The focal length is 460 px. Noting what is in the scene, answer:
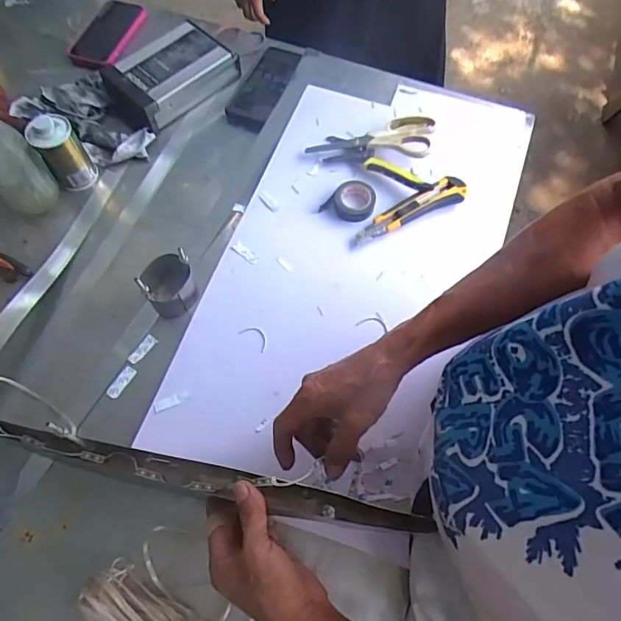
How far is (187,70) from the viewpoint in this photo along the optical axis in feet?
2.280

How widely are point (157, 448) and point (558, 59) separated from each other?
2156 mm

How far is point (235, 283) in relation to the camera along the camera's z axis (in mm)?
588

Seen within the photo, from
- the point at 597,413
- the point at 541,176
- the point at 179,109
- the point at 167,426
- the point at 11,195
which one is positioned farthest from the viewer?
the point at 541,176

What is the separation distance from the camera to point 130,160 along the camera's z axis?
69.0 centimetres

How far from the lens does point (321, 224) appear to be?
636 mm

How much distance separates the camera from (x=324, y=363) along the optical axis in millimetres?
555

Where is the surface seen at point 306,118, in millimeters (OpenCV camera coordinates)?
(-6, -297, 717)

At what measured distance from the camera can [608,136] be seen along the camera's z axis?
1.671 metres

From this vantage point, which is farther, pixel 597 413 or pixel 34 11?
pixel 34 11

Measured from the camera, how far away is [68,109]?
0.713m

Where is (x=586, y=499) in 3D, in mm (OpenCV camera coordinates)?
(151, 104, 254)

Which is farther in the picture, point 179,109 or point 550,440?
point 179,109

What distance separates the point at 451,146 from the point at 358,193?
0.537 ft

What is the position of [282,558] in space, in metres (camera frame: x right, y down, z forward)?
(-0.023, 0.203, 0.380)

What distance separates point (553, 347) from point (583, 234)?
14.7 cm

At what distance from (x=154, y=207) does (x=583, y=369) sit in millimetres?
566

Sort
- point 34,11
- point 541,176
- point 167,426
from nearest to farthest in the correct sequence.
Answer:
point 167,426
point 34,11
point 541,176

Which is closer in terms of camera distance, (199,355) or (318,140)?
(199,355)

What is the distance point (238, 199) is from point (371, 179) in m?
0.191

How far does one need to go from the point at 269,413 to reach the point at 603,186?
385 millimetres

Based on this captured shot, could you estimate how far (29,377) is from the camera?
535 mm

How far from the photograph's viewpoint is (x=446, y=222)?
2.079 ft
